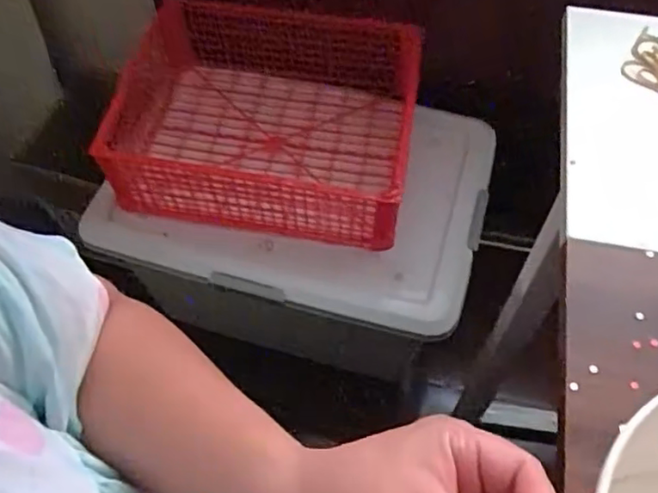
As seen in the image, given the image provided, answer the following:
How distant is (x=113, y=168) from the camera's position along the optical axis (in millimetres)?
910

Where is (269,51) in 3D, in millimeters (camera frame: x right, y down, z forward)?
(-108, -357, 1100)

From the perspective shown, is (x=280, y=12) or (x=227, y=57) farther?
(x=227, y=57)

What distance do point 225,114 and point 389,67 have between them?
11.80 inches

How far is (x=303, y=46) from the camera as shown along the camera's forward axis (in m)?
1.059

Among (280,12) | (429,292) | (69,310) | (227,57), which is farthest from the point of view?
(227,57)

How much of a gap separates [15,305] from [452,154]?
95.2 centimetres

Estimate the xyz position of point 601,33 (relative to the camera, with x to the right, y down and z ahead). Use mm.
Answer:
(264, -205, 577)

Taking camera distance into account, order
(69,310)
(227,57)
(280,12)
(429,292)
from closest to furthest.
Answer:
1. (69,310)
2. (429,292)
3. (280,12)
4. (227,57)

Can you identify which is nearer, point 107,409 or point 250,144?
point 107,409

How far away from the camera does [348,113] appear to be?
42.16 inches

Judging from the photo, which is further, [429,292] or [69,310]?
[429,292]

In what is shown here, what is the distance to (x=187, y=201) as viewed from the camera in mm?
952

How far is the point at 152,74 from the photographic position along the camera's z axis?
3.547 ft

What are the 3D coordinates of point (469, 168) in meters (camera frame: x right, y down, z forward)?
(0.260, -0.145, 1.113)

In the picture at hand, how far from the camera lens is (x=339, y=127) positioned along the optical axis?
106.2cm

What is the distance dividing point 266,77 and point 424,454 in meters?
0.946

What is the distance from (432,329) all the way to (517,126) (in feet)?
1.456

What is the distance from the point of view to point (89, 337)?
326 mm

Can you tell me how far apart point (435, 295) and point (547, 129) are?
1.341 ft

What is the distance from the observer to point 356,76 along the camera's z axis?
1.090 m

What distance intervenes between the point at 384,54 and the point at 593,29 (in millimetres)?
490

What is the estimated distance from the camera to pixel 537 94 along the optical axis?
1024mm
